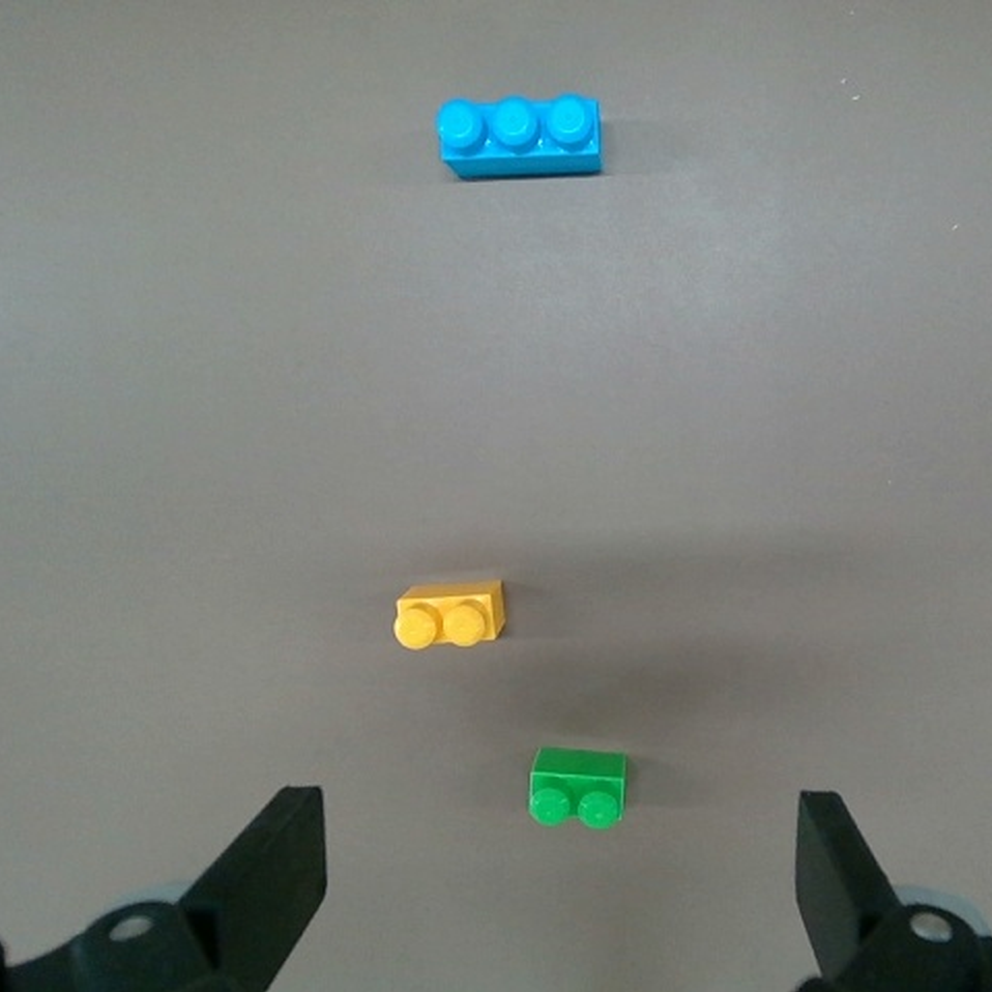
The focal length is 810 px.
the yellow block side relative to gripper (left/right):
left
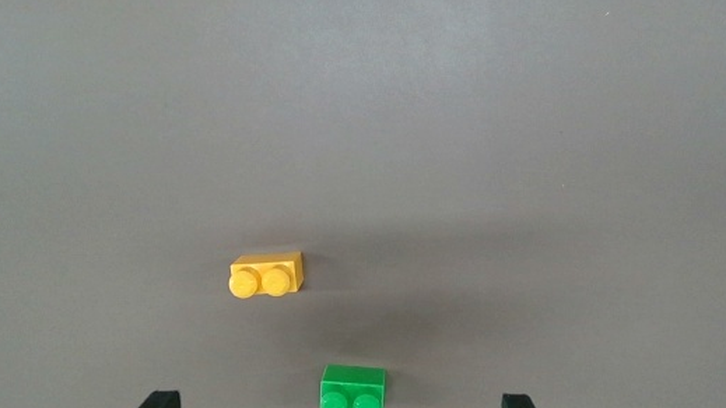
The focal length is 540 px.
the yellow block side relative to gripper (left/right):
left
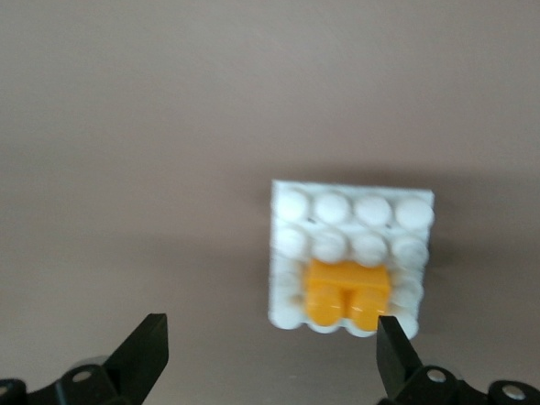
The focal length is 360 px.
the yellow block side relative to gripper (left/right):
right
